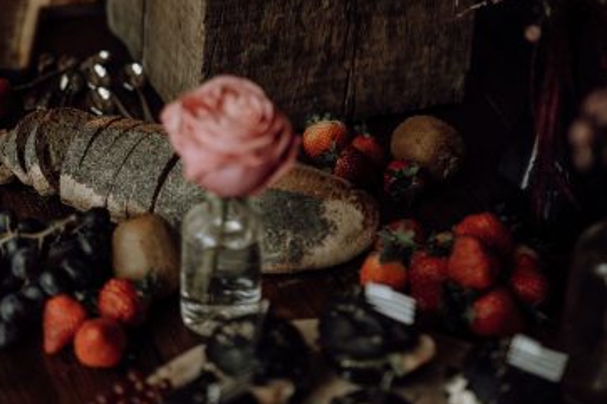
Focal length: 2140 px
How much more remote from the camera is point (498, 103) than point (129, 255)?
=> 0.3 m
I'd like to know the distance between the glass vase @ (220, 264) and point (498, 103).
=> 0.5 m
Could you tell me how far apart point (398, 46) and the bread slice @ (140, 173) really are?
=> 0.3 m
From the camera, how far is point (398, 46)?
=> 1.9 m
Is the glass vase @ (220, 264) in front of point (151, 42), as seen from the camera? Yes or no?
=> yes
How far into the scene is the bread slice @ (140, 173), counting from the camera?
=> 1.7 m
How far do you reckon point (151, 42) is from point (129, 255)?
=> 0.3 m
